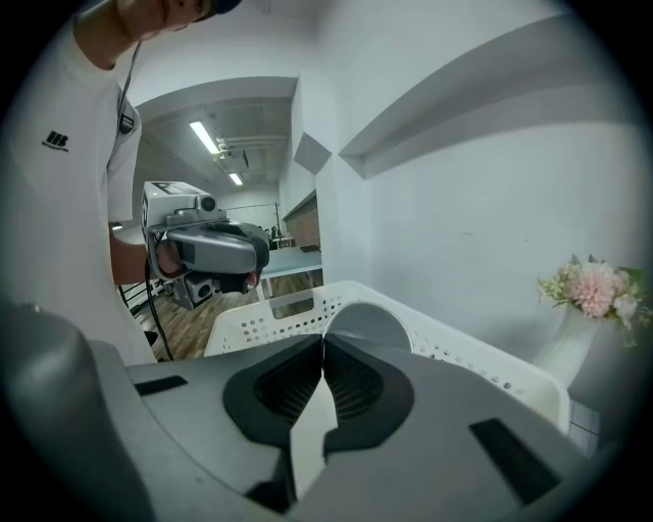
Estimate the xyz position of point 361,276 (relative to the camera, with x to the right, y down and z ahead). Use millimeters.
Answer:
(244, 119, 1018)

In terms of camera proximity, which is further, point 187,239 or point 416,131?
point 416,131

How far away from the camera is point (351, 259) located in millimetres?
971

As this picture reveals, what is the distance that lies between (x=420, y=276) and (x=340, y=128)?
2.934ft

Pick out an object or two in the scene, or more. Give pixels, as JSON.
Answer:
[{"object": "round cup", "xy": [371, 324]}]

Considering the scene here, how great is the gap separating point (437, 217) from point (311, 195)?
64.12 inches

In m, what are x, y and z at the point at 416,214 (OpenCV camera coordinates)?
(0.388, -0.191, 0.583)

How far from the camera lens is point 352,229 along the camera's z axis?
930 millimetres

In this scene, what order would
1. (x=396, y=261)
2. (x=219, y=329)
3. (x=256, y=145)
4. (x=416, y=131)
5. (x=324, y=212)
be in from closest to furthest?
(x=219, y=329)
(x=416, y=131)
(x=396, y=261)
(x=324, y=212)
(x=256, y=145)

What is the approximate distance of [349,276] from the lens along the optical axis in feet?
3.27

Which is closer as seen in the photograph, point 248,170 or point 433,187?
point 433,187

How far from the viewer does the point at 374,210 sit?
0.85 meters

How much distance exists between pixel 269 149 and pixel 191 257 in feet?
15.52

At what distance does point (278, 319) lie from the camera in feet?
0.84

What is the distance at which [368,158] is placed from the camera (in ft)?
2.61

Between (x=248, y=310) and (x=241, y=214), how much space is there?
19.967ft

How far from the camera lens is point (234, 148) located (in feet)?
9.33

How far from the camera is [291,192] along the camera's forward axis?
292.3cm
